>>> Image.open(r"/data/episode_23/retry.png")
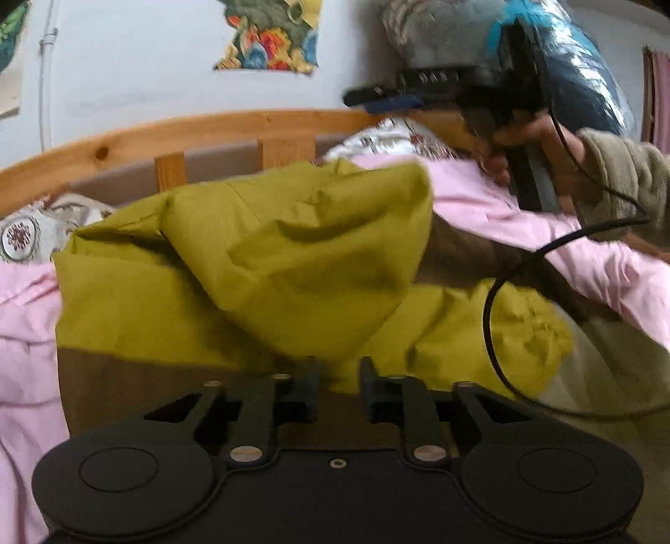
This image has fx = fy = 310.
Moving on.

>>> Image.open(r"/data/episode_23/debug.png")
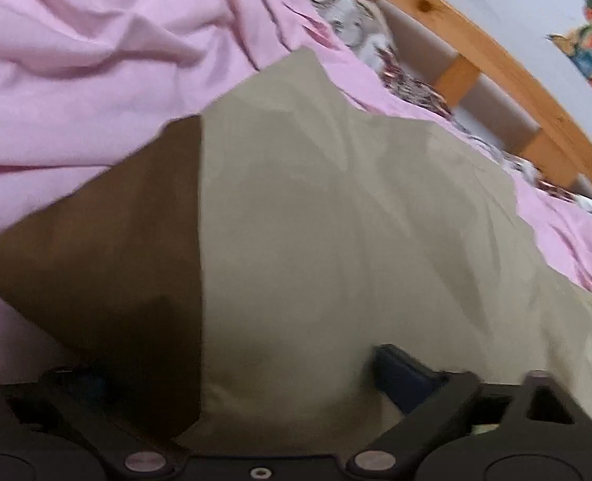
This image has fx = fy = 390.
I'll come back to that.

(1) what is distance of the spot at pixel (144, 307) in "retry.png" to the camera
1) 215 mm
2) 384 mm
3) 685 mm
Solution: 1) 215 mm
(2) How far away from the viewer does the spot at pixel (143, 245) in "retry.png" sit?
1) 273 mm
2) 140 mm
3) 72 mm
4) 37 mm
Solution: 1) 273 mm
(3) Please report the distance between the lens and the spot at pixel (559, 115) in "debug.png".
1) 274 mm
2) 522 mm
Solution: 2) 522 mm
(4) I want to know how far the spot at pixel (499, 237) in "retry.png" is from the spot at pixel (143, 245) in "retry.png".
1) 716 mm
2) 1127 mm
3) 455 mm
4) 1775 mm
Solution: 3) 455 mm
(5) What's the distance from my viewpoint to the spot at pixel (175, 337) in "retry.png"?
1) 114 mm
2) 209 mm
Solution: 2) 209 mm
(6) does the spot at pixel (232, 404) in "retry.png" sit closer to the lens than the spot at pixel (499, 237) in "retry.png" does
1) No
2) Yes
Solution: 2) Yes
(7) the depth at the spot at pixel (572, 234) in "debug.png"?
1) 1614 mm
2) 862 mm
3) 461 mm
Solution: 3) 461 mm
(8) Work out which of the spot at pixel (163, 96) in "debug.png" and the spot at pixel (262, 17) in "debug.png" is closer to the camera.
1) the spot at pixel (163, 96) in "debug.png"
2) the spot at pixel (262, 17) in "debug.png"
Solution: 1) the spot at pixel (163, 96) in "debug.png"
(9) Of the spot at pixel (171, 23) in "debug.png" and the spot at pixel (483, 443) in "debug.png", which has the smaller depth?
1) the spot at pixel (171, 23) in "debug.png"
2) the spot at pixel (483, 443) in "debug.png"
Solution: 2) the spot at pixel (483, 443) in "debug.png"
